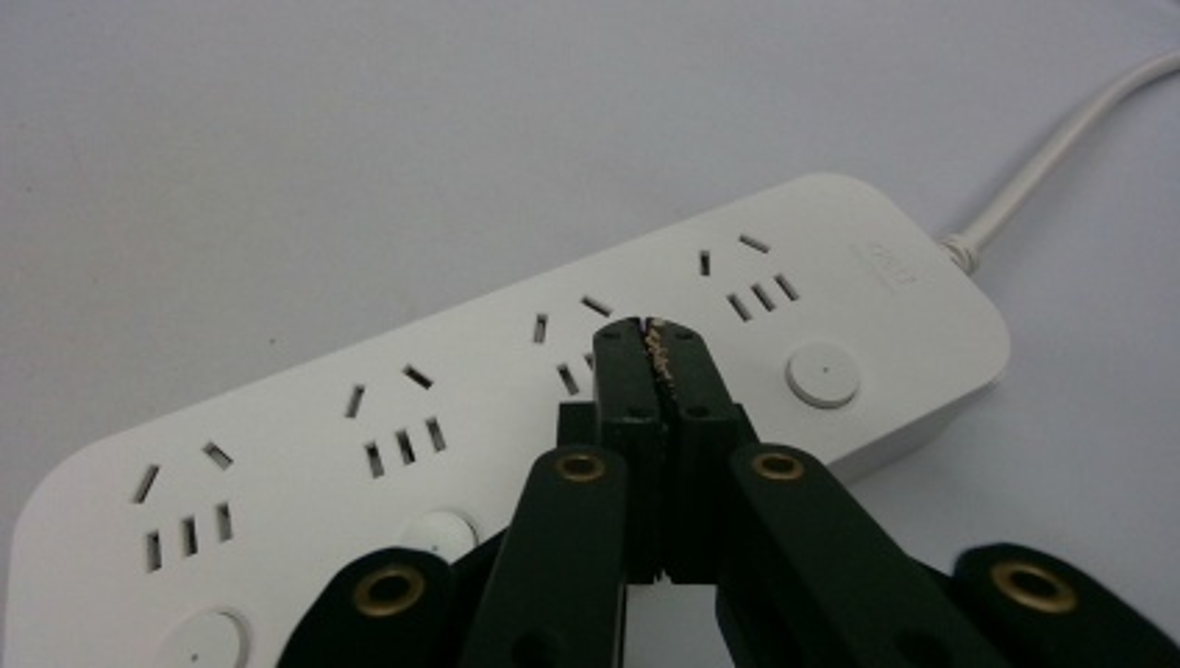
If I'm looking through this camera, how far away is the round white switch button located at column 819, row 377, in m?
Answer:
0.122 m.
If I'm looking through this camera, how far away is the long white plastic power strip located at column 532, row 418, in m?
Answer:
0.120 m.
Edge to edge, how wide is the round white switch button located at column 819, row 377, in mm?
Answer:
14 mm.
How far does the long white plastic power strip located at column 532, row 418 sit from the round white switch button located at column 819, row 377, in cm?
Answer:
5.8 cm.
